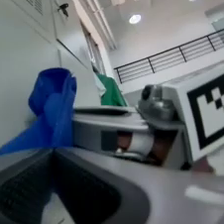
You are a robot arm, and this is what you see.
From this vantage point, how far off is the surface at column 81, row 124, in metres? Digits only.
0.14
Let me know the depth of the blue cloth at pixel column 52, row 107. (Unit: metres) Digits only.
0.14
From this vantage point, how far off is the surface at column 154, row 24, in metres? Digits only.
5.74
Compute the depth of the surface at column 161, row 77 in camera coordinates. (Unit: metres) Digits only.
6.19
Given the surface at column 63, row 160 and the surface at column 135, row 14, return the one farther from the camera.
surface at column 135, row 14
